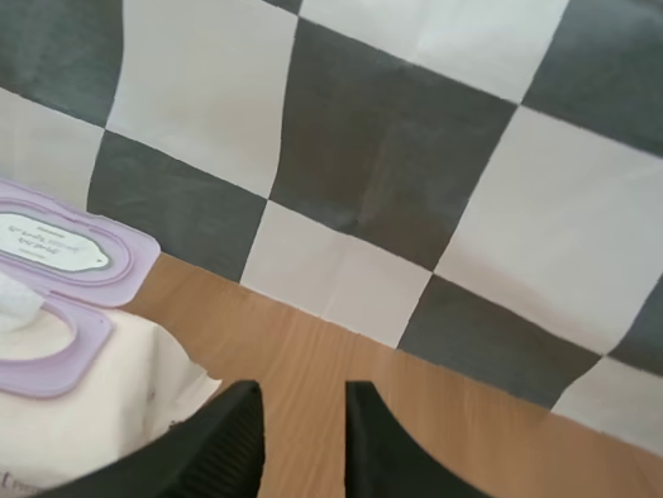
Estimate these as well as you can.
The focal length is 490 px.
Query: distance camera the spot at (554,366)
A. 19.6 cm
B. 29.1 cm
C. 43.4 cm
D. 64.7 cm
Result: C
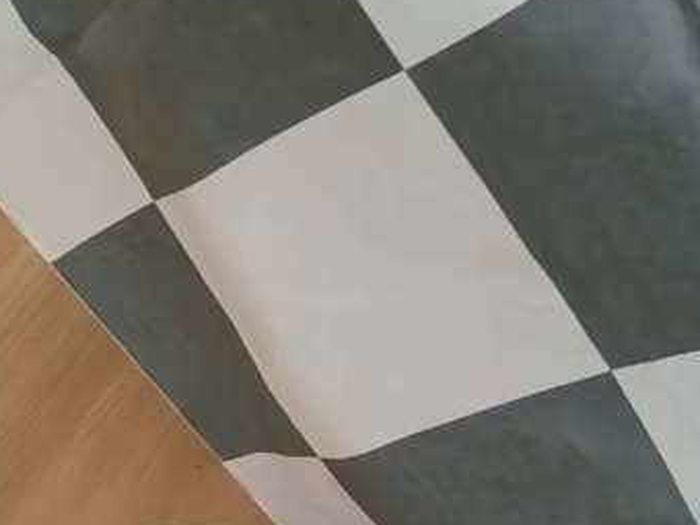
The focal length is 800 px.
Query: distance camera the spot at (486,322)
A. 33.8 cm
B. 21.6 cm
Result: A
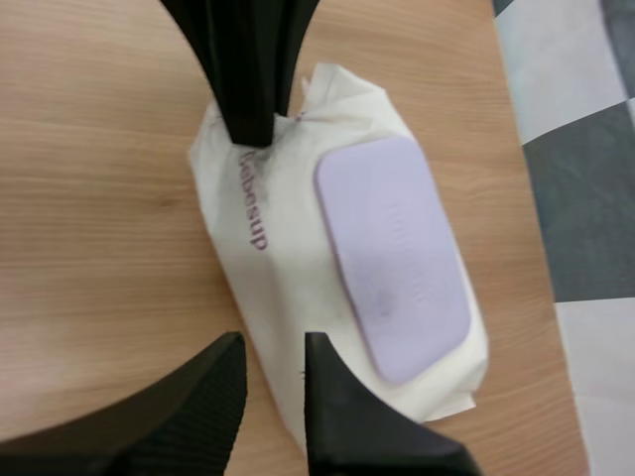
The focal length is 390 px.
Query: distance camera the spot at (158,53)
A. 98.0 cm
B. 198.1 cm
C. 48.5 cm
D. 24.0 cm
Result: D
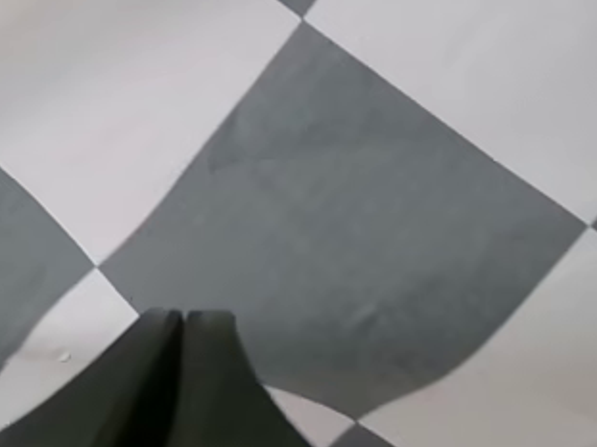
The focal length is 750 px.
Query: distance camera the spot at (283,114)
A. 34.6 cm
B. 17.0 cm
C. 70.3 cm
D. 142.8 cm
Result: A
